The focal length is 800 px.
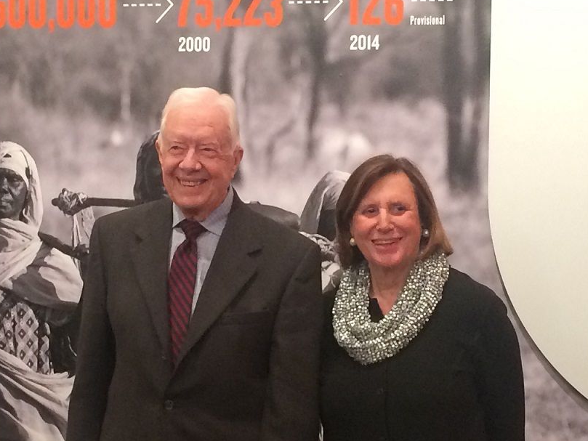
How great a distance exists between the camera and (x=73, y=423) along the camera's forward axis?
172 centimetres

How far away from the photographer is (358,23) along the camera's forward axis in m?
2.25

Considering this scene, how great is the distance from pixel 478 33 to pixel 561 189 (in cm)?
49

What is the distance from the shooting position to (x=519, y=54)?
2.20 m

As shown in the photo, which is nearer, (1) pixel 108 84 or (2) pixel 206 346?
(2) pixel 206 346

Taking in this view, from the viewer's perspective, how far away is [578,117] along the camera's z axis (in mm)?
2191

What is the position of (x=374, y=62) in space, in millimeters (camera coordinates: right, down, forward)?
(227, -443, 2249)

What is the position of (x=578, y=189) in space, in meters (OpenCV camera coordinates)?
(0.78, -0.09, 2.20)

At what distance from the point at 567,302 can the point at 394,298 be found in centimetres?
73

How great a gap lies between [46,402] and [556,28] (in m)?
1.83

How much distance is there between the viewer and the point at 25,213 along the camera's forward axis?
7.85 ft

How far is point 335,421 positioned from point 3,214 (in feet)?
4.22

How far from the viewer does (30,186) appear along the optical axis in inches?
93.9

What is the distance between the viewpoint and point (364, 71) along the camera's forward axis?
7.38 ft

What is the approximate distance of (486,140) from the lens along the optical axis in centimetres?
222

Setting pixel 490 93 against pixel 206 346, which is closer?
pixel 206 346

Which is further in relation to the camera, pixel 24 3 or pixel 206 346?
pixel 24 3

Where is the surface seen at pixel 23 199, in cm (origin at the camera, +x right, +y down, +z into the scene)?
(-81, -6, 239)

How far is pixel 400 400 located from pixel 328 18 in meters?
1.14

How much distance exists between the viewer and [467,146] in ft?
7.29

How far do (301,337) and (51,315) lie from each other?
1049 millimetres
